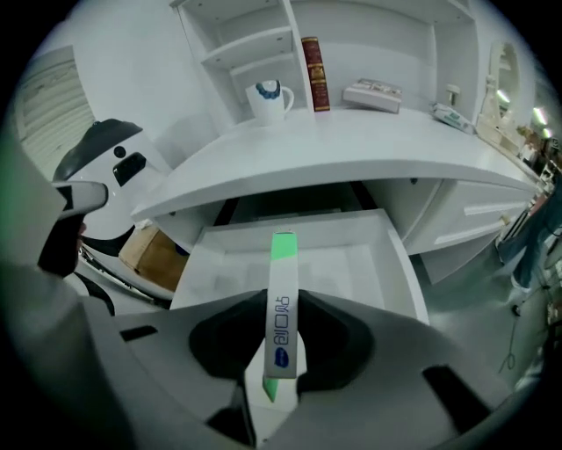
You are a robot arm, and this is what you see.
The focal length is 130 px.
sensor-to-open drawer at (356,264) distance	21.0 cm
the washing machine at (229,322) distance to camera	not in this picture
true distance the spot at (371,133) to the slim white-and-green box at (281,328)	21.1 cm
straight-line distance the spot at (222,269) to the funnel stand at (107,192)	not in this picture
